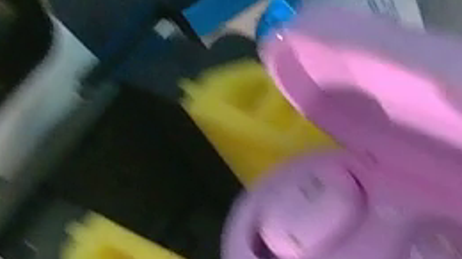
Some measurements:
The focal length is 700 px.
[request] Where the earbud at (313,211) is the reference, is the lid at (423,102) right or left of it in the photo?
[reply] Right
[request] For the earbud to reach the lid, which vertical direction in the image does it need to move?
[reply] Up
